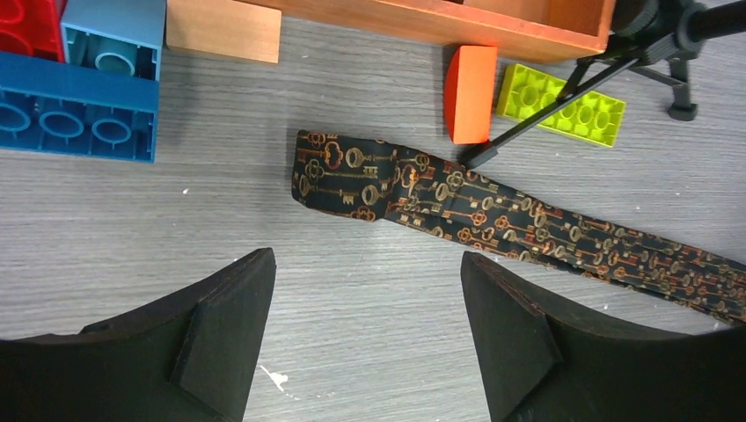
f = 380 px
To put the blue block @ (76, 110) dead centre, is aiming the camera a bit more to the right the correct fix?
No.
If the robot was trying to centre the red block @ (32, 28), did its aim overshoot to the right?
Yes.
